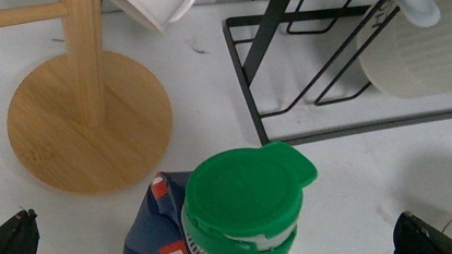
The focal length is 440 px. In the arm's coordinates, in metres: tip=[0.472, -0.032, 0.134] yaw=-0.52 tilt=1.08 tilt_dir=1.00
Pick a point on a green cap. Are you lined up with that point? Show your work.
Green cap: pixel (245, 198)
Where the gripper would land if lowered vertically: (199, 227)
Offset right in the image ~ 0.012 m
Offset up in the image ~ 0.007 m
Image right, in the arm's axes = (cos(yaw), sin(yaw)) = (cos(-0.52), sin(-0.52)) = (0.868, -0.497)
Image up, in the arm's axes = (-sin(yaw), cos(yaw)) = (0.497, 0.868)
Move = offset right * image right + offset up * image up = 0.012 * (0.868, -0.497) + 0.007 * (0.497, 0.868) = (0.014, 0.000) m
New position = tip + move = (0.472, -0.032) + (0.014, 0.000) = (0.486, -0.032) m
Length of the move = sqrt(0.014**2 + 0.000**2) = 0.014 m
Lined up (within 0.02 m)? 0.014 < 0.02, so yes
